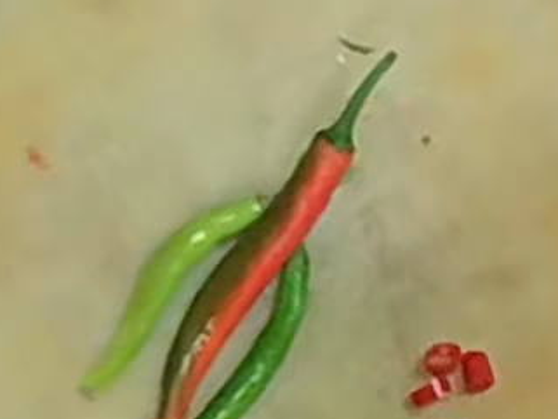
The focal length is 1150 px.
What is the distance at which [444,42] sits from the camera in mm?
478

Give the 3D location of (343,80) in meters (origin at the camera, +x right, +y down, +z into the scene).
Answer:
(0.027, -0.053, 0.479)

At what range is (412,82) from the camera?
1.560 ft

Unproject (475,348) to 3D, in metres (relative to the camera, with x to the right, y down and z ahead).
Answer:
(0.075, 0.053, 0.436)

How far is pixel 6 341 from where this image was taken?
44.1 centimetres

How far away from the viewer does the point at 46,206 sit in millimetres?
464

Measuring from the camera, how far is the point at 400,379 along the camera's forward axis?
438mm

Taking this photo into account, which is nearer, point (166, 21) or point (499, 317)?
point (499, 317)

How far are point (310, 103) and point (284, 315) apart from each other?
3.61 inches

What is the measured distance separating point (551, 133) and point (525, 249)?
0.05m

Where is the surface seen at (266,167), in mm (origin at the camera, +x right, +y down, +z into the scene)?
(-5, -17, 470)

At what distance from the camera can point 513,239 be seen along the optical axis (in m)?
0.45

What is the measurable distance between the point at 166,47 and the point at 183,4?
2.1 centimetres

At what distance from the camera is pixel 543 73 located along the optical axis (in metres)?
0.47

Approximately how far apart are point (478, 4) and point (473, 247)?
104 mm

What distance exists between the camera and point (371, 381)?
438 millimetres

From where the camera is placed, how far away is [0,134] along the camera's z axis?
47.3 centimetres

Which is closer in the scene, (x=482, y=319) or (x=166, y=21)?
(x=482, y=319)

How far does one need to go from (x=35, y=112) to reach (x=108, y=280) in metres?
0.08

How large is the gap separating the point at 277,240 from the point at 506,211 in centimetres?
9.3
